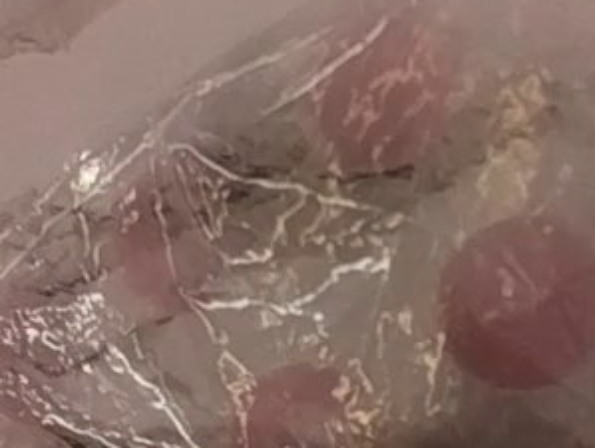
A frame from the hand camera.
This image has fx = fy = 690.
[request] How much distance separates the camera from the point at 387,265?
[reply] The point at 387,265 sits about 105 mm away.
[request] Measure the point at 387,265 to the point at 136,375, straight line.
[reply] Just about 48 mm.
[request] Compute the depth of the point at 335,313 in camera coordinates.
[reply] The camera is 107 mm from the point at 335,313.
[request] What's the camera depth reading for the point at 355,277?
[reply] It's about 106 mm away.
[request] Can you tell how far the point at 136,375 is from the camera?
[reply] Its depth is about 117 mm.
[request] At what distance from the camera does the point at 454,299 appear?
[reply] It's roughly 101 mm from the lens.
[request] Has the point at 484,249 got more than 140 mm of space between it and the camera?
[reply] no
